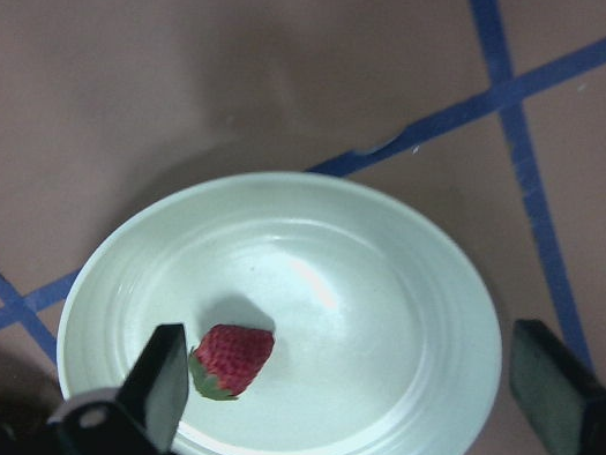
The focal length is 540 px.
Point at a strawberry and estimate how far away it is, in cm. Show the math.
Position in the image: (232, 353)
Edge pixels: (198, 391), (254, 329)
Size in pixels = sqrt((254 - 198)**2 + (391 - 329)**2) = 84 px
True size ~ 3.5 cm
Depth = focal length * true size / size in pixels = 540 * 3.5 / 84 = 22.5 cm
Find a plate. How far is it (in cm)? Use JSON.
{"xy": [375, 385], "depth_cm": 26.4}
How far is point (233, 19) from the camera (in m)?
0.202
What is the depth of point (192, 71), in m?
0.210
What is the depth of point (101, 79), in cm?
21.1
